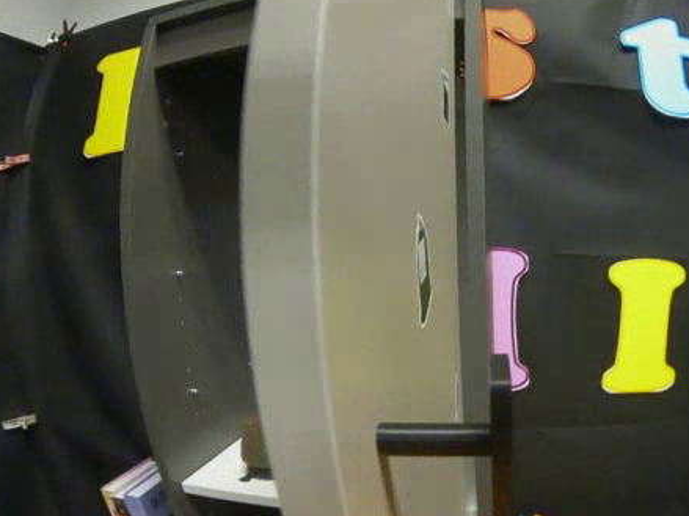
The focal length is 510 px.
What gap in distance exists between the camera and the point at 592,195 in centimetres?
77.9

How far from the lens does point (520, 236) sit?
0.813 meters

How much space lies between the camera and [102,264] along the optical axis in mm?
984

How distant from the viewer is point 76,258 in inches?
39.41

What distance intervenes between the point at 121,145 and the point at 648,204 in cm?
100.8

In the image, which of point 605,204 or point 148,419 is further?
point 605,204

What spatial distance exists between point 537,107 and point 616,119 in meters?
0.139

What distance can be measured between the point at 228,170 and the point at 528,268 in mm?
504

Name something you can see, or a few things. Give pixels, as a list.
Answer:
- shoe cabinet door (338, 196)

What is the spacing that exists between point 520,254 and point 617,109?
34.5 cm

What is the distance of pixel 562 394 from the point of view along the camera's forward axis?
2.611 feet

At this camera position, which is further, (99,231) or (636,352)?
(99,231)

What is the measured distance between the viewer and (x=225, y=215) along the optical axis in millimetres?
673

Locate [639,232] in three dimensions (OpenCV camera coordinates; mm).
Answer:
(485, -59, 757)

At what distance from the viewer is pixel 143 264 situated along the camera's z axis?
0.513 meters

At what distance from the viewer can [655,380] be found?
0.749m

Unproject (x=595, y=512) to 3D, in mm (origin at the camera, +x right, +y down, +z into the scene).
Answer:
(449, 557, 776)

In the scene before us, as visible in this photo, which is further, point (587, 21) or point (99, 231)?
point (99, 231)
